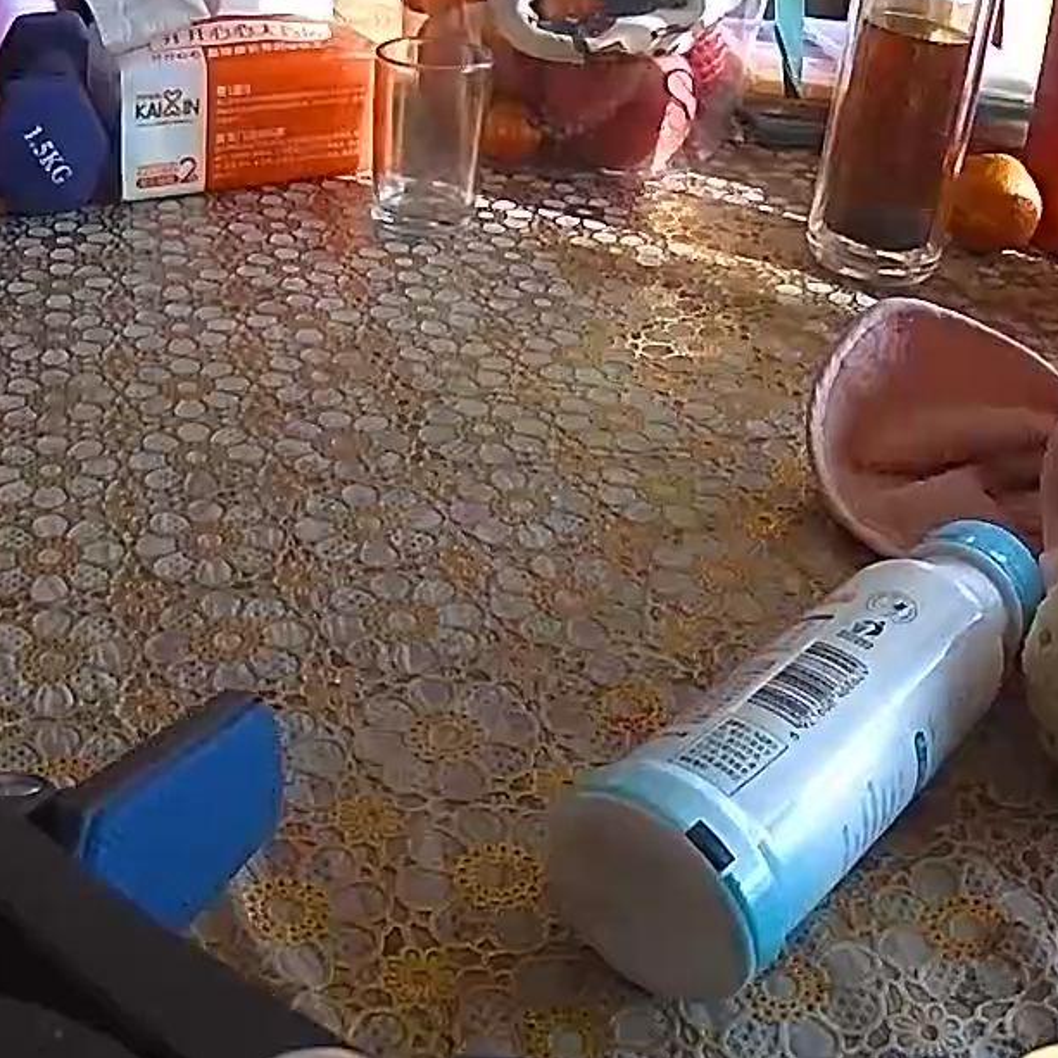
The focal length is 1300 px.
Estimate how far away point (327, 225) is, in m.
0.560
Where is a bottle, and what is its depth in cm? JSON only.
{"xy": [691, 851], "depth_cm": 22.8}
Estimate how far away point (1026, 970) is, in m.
0.268
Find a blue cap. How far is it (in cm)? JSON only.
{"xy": [996, 547], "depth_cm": 33.6}
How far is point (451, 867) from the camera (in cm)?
27.4
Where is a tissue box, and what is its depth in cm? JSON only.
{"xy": [220, 102], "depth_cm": 54.9}
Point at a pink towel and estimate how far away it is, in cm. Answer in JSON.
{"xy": [939, 421], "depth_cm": 42.7}
